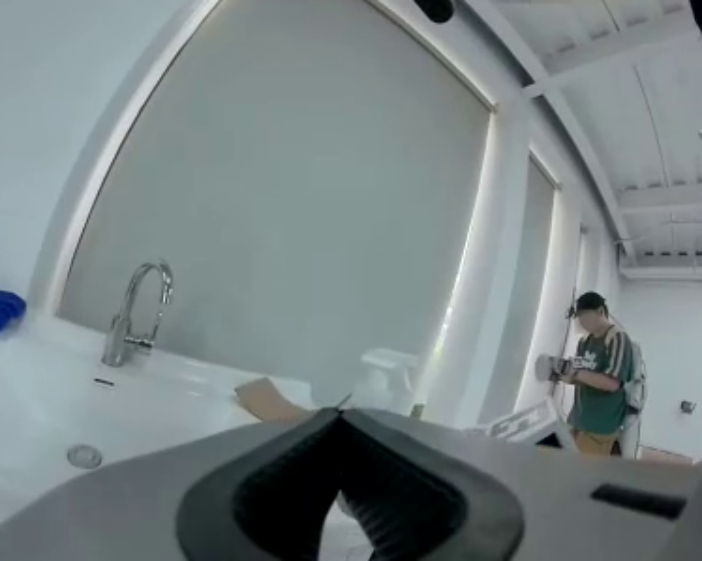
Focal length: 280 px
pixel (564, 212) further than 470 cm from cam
No
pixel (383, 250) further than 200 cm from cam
No
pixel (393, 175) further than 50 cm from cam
Yes
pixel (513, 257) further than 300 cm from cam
No
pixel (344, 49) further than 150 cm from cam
No
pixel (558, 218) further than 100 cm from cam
Yes
